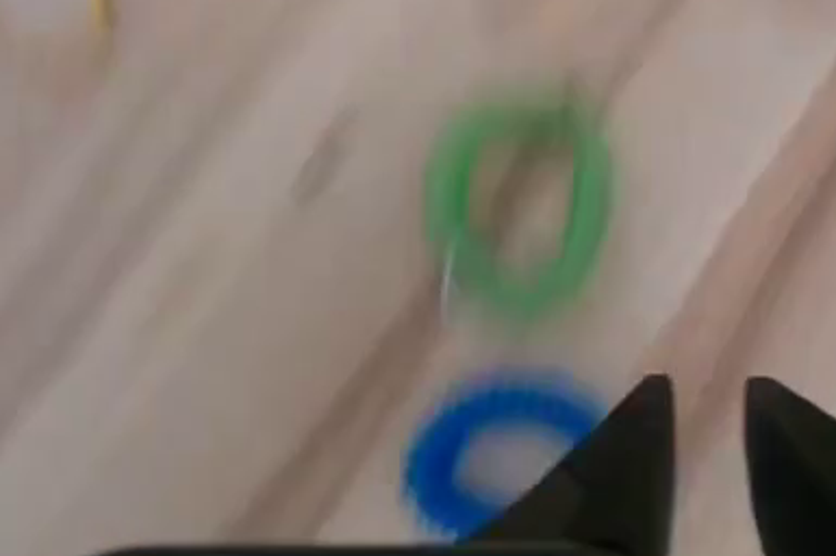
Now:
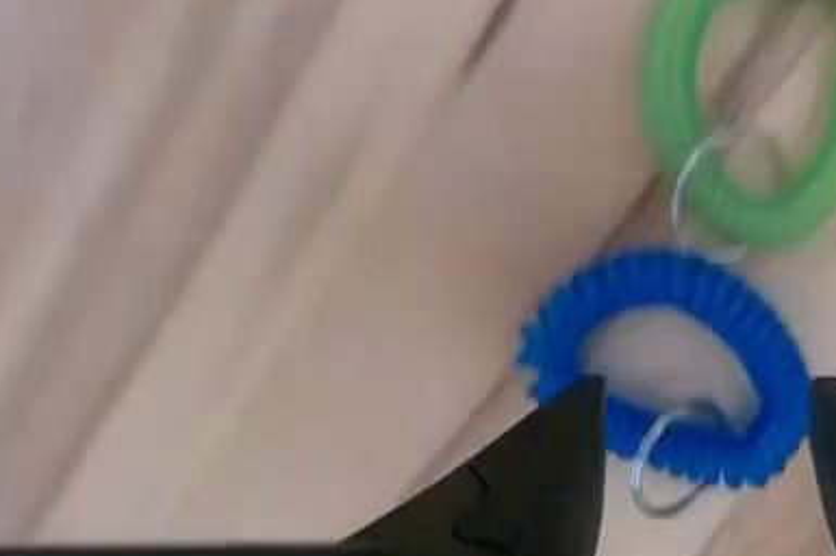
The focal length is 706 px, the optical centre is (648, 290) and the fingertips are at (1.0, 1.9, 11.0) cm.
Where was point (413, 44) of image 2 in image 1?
[259, 179]
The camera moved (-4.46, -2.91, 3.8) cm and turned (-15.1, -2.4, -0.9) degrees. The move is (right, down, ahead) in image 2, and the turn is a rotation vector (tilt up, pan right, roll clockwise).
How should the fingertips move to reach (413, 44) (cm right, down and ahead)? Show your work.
Match in image 1: (259, 179)
Lens distortion: small
With the camera's turn undone = (259, 179) rotated by (15.1, 2.4, 0.9) degrees = (271, -26)
Disparity in x = 271 − 413 = -142 px
Pixels from centre = 271 − 648 = -377 px
Depth = (focal length × move right − pixels from centre × move ahead) / disparity = (706 × (-4.46) − (-377) × 3.8) / (-142) = (-3148.76 − (-1432.6)) / (-142) = -1716.16 / (-142) = 12.1 cm
Right of the camera = (x − centre x) × depth / focal length = (413 − 648) × 12.1 / 706 = -4.0 cm
Down from the camera = (y − centre y) × depth / focal length = (44 − 290) × 12.1 / 706 = -4.2 cm
Offset = (right, down, depth) − fingertips = (-4.0, -4.2, 12.1) − (1.0, 1.9, 11.0) = (-5.0, -6.1, 1.1) cm
Between the fingers? no
